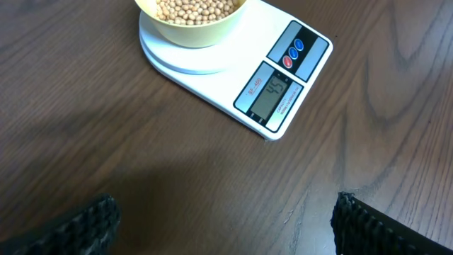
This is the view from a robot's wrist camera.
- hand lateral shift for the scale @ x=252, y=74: 27 millimetres to the right
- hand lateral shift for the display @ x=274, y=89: 51 millimetres to the right
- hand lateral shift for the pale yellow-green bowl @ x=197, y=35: 28 millimetres to the left
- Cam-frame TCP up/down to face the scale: Up
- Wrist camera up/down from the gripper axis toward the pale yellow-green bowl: Up
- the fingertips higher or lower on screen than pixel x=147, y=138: Lower
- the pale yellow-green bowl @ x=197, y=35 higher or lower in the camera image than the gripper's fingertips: Higher
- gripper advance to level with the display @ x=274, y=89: 175 millimetres
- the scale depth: 254 millimetres
